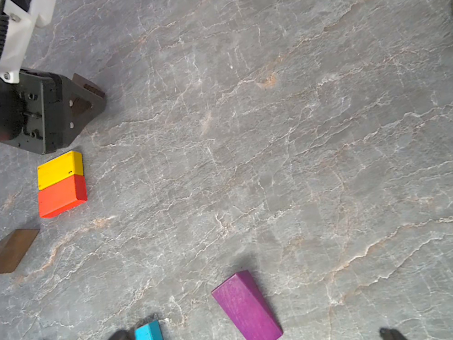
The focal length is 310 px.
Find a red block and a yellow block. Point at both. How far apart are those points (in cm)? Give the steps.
Red block: pixel (63, 195), depth ≈ 35.9 cm
Yellow block: pixel (66, 166), depth ≈ 36.7 cm
Difference in the image plane ≈ 3.2 cm
Depth difference = 36.7 - 35.9 = 0.8 cm
Straight-line distance = sqrt(difference in the image plane^2 + depth difference^2) = sqrt(3.2^2 + 0.8^2) = 3.3 cm
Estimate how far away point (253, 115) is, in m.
0.309
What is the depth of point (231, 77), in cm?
32.6
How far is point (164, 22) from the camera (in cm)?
37.3
